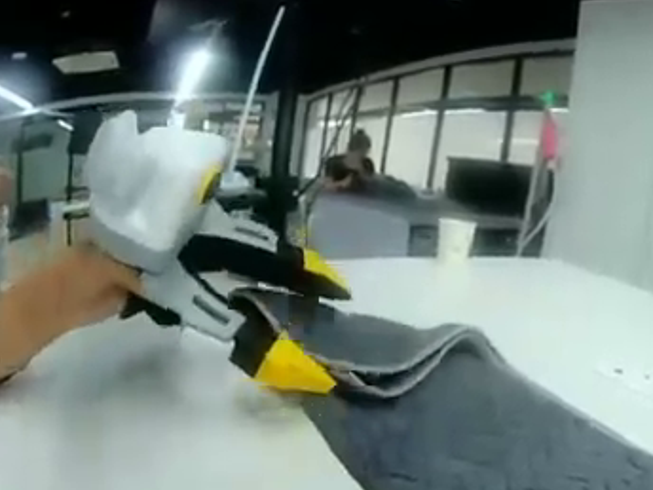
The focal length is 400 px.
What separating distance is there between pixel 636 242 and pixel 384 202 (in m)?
1.633

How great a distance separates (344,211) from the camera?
2591mm

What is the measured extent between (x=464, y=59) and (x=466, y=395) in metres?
4.494

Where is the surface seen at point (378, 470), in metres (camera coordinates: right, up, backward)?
(0.023, -0.116, -0.184)

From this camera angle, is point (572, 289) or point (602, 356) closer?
point (602, 356)

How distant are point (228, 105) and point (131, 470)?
5702 mm

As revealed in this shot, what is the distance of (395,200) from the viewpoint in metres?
2.460

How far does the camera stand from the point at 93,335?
1.166 feet

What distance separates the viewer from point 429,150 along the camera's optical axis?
15.052ft

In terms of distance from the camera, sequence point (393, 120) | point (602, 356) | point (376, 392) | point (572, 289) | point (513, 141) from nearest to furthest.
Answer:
point (376, 392) → point (602, 356) → point (572, 289) → point (513, 141) → point (393, 120)

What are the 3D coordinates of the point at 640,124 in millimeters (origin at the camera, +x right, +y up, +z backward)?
(1904, 934, -1952)

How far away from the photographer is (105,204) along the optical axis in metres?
0.200

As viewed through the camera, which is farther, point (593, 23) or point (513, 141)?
point (513, 141)

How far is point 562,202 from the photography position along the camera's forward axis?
95.48 inches

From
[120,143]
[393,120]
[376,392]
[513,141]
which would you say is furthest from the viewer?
[393,120]

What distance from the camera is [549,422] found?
8.62 inches

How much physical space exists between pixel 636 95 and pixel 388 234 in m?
1.915

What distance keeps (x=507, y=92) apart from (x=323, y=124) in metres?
3.181

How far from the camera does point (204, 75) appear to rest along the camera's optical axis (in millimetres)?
5027

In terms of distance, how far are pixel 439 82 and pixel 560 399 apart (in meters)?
4.819

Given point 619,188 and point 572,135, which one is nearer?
point 619,188

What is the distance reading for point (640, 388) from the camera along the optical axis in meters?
0.273

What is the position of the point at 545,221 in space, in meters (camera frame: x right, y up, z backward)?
(1.458, 0.217, -2.449)
